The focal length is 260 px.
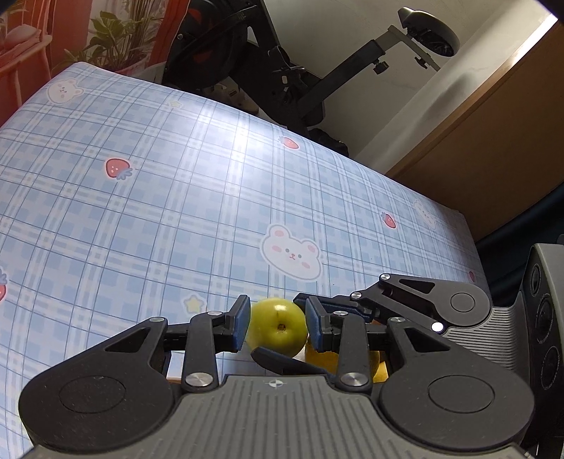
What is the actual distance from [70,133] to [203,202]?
6.73 inches

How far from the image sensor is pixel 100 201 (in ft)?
0.618

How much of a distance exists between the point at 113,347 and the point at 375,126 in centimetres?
123.7

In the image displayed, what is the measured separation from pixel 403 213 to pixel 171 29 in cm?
91.5

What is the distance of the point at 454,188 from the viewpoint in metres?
0.528

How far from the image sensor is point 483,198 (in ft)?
1.645

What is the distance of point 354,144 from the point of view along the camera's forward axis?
1167 millimetres

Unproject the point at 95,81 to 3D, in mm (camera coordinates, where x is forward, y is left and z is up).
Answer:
(244, 241, 212)

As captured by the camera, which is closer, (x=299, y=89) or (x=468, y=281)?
(x=468, y=281)

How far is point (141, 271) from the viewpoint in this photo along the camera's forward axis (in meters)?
0.182

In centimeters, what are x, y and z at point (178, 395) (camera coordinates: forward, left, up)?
(5.5, 2.5, -3.9)

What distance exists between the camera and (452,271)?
392mm

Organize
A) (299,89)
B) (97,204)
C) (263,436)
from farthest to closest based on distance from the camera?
(299,89) → (97,204) → (263,436)

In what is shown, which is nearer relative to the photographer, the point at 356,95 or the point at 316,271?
the point at 316,271

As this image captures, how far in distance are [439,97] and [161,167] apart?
802 mm

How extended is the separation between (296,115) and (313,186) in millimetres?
681

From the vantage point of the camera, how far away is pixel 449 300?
0.467 ft

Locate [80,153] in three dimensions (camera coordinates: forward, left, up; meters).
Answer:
(0.195, 0.191, 0.085)

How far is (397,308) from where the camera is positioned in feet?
0.498

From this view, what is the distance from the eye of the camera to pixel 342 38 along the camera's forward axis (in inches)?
32.61

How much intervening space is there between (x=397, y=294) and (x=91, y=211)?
247 mm

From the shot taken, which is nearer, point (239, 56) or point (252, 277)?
point (252, 277)

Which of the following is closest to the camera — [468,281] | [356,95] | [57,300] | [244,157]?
[57,300]
